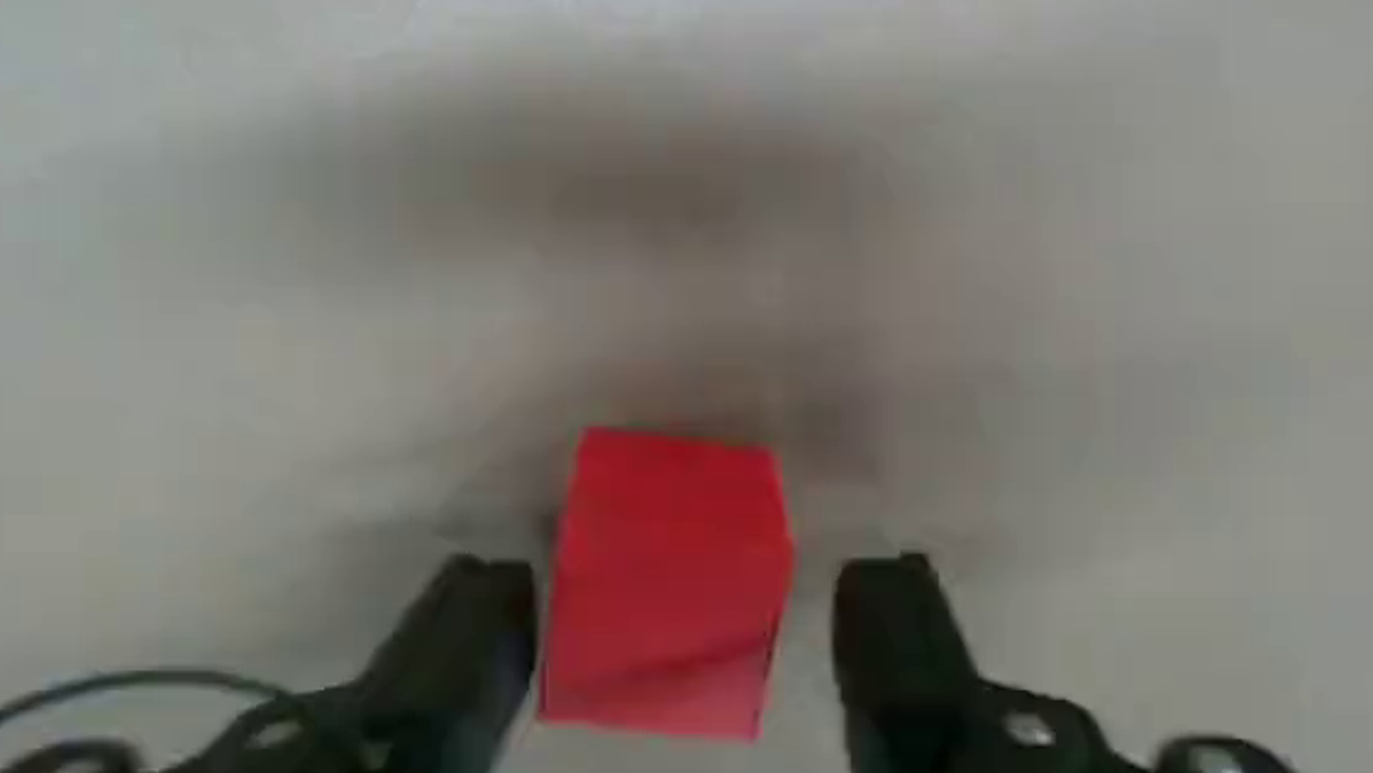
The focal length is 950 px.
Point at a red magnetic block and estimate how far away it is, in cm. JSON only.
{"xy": [676, 542], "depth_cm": 13.4}
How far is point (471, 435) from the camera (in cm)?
16.3
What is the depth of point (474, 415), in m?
0.162
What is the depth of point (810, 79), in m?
0.151
